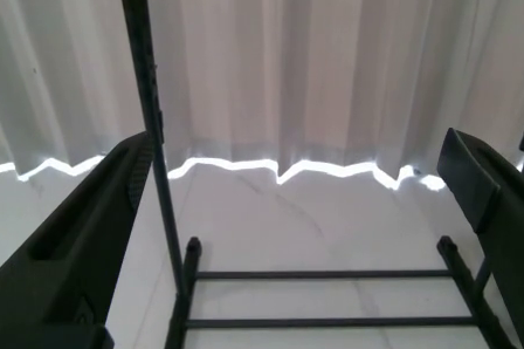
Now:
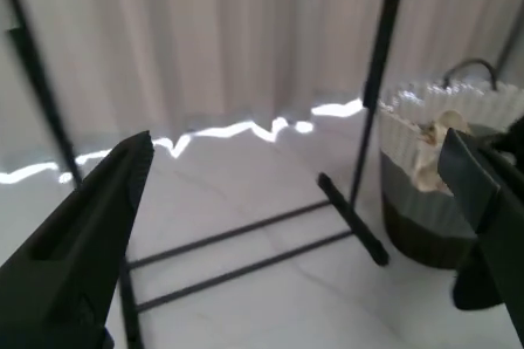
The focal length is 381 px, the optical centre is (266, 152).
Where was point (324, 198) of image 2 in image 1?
[443, 268]
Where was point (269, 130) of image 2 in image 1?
[394, 177]
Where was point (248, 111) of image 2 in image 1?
[372, 151]
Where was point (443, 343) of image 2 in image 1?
out of view
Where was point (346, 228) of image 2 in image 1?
[466, 315]
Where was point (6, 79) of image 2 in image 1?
hidden
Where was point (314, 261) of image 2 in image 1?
[411, 344]
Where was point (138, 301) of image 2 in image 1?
[191, 316]
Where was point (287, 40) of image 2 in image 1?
[433, 75]
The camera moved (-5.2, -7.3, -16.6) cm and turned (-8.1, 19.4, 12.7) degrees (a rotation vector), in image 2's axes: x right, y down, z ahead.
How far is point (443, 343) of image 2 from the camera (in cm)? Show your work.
Same point in image 1: out of view, so can't triangulate
Depth ≈ 94.8 cm
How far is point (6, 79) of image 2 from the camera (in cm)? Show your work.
Same point in image 1: hidden, so can't triangulate
Depth ≈ 118.8 cm
